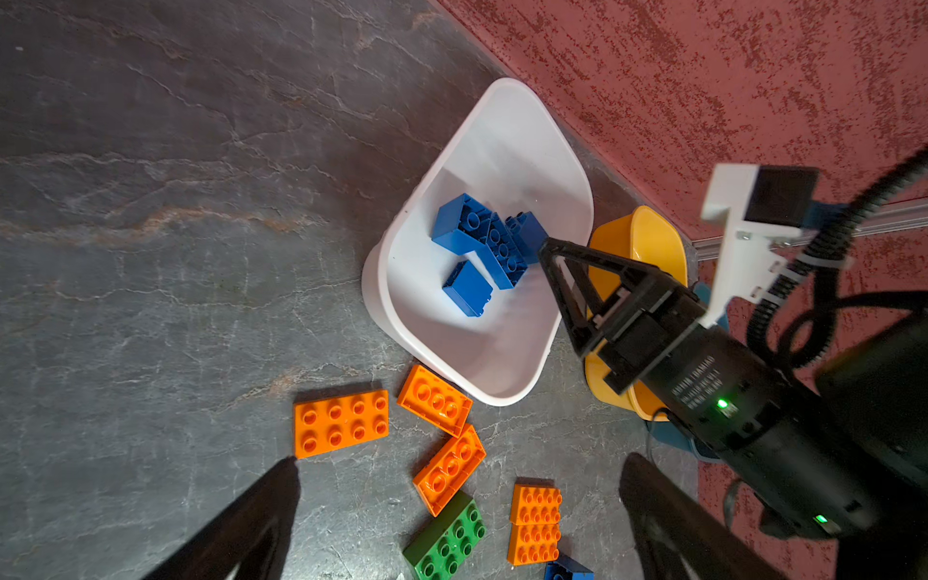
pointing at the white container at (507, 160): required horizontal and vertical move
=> It needs 2.2 inches to the right and 1.8 inches up.
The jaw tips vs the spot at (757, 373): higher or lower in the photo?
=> The jaw tips are lower in the photo.
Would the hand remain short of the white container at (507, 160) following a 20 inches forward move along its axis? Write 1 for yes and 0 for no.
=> 0
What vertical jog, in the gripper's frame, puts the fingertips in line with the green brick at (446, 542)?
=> Moving 7.5 inches down aligns it.
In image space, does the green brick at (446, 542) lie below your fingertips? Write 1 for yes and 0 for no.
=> 1.
